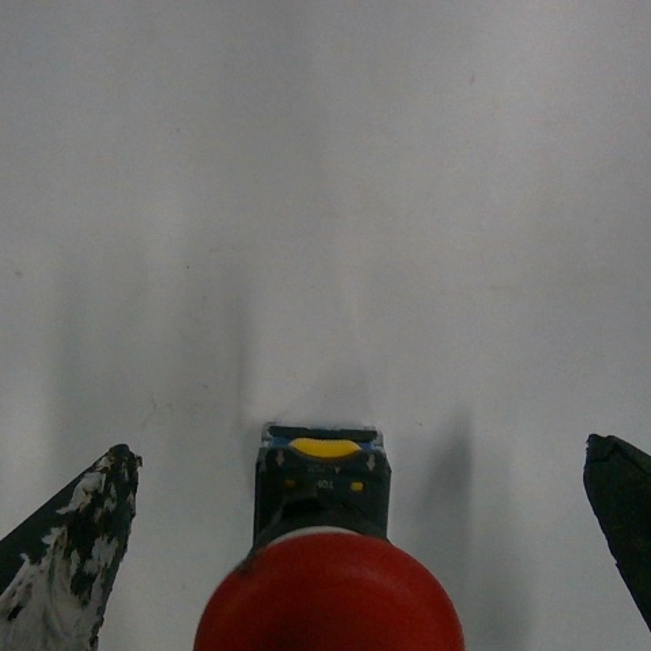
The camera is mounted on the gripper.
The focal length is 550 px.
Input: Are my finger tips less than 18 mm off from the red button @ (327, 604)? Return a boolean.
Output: false
